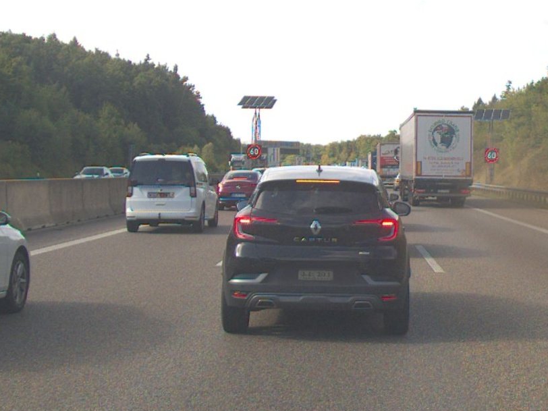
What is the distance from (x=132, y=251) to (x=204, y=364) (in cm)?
1183

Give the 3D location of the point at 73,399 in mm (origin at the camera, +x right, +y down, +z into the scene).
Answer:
(-1310, 1217, 7449)

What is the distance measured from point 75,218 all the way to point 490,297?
1955 centimetres

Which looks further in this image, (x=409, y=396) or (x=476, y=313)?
(x=476, y=313)

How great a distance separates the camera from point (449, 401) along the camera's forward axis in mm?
7291

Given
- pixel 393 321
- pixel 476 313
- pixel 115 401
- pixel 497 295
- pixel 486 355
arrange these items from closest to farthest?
pixel 115 401, pixel 486 355, pixel 393 321, pixel 476 313, pixel 497 295

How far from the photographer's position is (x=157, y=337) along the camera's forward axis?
10.3 m

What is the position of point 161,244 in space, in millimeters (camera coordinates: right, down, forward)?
(-2237, 749, 22392)

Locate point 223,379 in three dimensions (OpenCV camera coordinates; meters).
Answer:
(-0.36, 1.22, 8.19)

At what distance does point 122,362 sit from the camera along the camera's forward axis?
896cm

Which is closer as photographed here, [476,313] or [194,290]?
[476,313]

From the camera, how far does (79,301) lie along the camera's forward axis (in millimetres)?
12975

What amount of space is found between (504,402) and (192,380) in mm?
2316

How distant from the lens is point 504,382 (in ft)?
25.9

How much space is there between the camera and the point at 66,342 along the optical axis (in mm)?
9903

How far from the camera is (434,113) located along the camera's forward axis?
4576cm

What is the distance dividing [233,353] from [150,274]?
23.1 ft

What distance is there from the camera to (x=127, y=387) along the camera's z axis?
7.94m

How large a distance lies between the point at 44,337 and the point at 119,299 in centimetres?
300

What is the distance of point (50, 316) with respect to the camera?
1162 cm

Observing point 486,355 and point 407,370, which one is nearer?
point 407,370

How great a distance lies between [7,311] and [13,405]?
4473 millimetres

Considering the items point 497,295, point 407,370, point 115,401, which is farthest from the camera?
point 497,295
